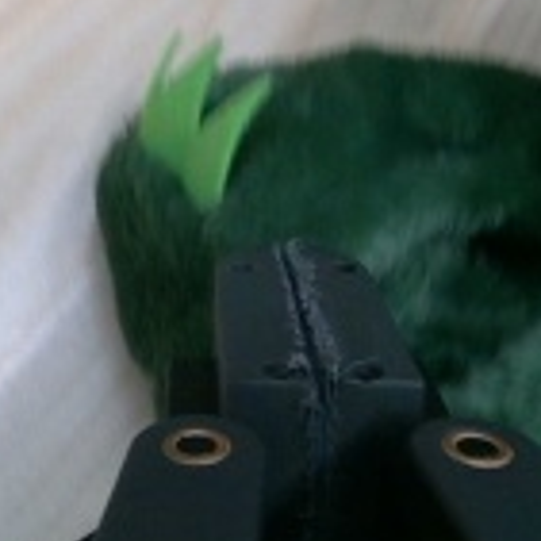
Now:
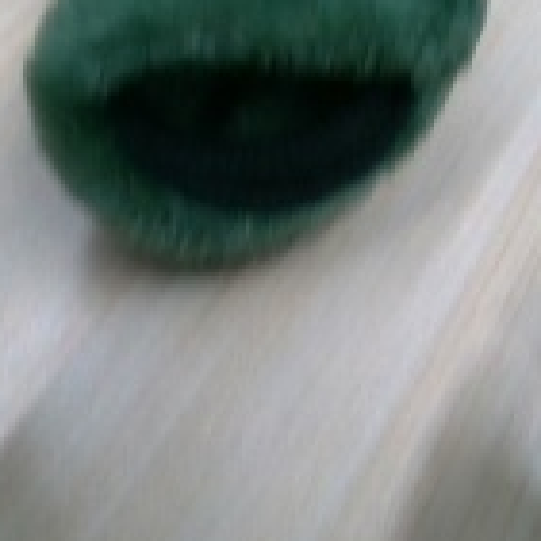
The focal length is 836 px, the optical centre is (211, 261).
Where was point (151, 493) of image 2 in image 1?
out of view
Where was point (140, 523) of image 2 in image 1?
out of view
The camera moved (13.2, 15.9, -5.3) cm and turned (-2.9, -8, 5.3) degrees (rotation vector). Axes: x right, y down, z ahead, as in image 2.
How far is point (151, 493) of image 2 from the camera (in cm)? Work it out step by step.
Same point in image 1: out of view, so can't triangulate
Estimated depth ≈ 11.0 cm
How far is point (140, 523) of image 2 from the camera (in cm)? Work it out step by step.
Same point in image 1: out of view, so can't triangulate
Estimated depth ≈ 10.8 cm
